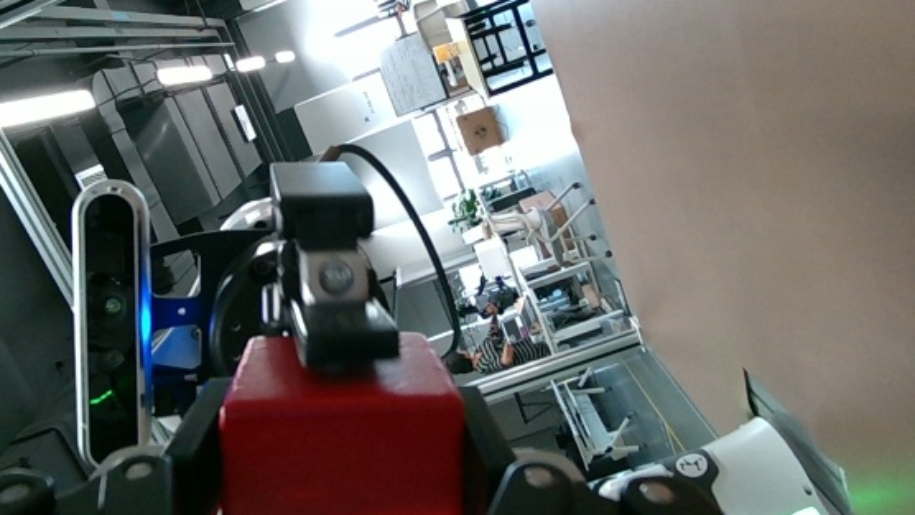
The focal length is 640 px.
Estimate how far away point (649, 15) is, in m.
0.724
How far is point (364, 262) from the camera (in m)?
0.156
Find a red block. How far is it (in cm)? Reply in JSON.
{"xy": [343, 468], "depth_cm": 13.1}
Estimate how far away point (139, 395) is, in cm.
24.9
